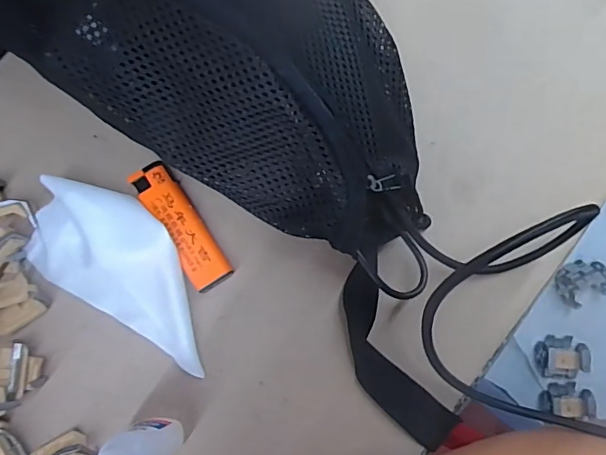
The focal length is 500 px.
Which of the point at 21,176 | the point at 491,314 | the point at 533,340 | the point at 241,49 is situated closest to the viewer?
the point at 241,49

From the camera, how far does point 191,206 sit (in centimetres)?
30.6

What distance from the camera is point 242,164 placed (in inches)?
9.86

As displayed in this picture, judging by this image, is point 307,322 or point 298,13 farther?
point 307,322

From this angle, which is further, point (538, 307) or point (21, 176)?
point (538, 307)

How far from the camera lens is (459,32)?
0.31 meters

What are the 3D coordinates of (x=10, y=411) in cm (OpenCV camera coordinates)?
(-16.5, 10.4, 29.0)

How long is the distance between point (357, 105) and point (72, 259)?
7.55 inches

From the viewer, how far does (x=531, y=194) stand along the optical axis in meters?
0.30

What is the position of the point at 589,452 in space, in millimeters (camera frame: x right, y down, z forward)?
(142, 112, 243)

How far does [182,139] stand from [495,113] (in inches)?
7.46

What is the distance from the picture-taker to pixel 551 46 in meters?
0.31

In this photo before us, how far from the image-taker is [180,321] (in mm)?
294

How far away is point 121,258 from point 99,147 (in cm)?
7.9

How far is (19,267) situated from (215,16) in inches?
7.75

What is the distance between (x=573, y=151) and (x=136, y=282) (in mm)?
273

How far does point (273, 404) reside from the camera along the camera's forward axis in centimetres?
29.1

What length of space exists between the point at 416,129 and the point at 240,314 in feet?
0.50

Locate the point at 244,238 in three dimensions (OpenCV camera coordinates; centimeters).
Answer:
(-3.5, 0.6, 30.2)

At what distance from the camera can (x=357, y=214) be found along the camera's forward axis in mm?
248

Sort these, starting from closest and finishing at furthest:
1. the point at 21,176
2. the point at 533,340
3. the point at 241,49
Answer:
the point at 241,49 → the point at 21,176 → the point at 533,340

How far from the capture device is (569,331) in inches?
21.28

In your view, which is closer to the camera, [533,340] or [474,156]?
[474,156]
